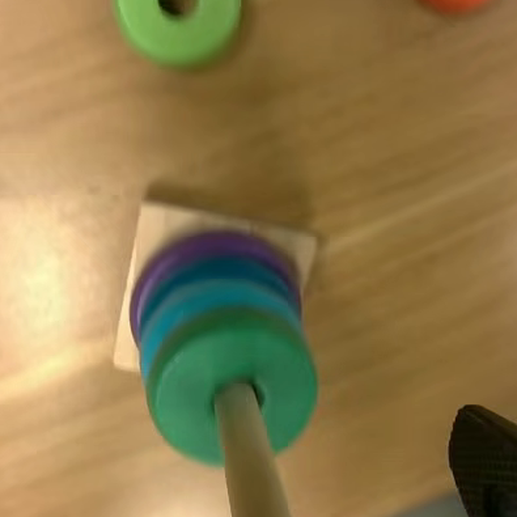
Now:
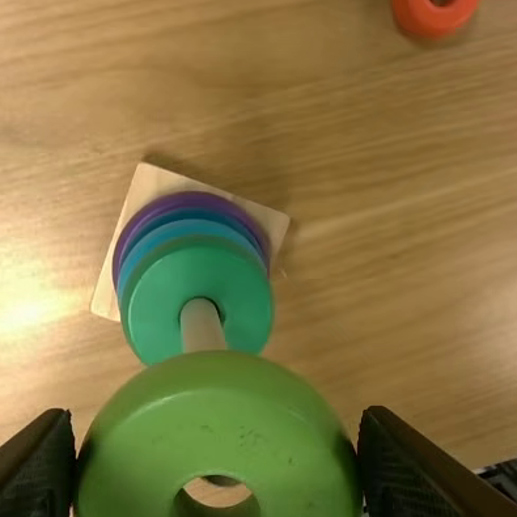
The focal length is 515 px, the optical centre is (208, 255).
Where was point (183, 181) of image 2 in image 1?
[195, 218]
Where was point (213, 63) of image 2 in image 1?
[210, 76]
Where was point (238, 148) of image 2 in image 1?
[250, 167]
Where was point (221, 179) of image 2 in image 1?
[235, 203]
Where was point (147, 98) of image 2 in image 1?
[140, 127]
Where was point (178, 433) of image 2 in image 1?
moved
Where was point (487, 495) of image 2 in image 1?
on the gripper
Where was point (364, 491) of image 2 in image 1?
on the gripper
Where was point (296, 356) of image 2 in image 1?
[337, 373]
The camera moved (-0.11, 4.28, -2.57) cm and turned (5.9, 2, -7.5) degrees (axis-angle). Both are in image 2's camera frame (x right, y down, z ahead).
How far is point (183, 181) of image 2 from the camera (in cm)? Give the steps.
Same point in image 1: (195, 218)
Lens distortion: small
With the camera's turn undone = (195, 218) rotated by (-5.9, -2, 7.5) degrees = (179, 268)
Parallax in y = 268 − 181 = 87 px
Pixels from centre = 268 − 255 = 13 px
Depth = (focal length × move down − pixels from centre × move ahead) ÷ parallax = (515 × 4.28 − 13 × (-2.57)) ÷ 87 = (2204.2 − (-33.41)) ÷ 87 = 2237.61 ÷ 87 = 25.7 cm
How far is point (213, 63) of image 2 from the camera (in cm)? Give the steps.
Same point in image 1: (210, 76)
Lens distortion: small
With the camera's turn undone = (210, 76) rotated by (-5.9, -2, 7.5) degrees = (212, 134)
Parallax in y = 134 − 63 = 71 px
Pixels from centre = 134 − 255 = -121 px
Depth = (focal length × move down − pixels from centre × move ahead) ÷ parallax = (515 × 4.28 − (-121) × (-2.57)) ÷ 71 = (2204.2 − 310.97) ÷ 71 = 1893.23 ÷ 71 = 26.7 cm
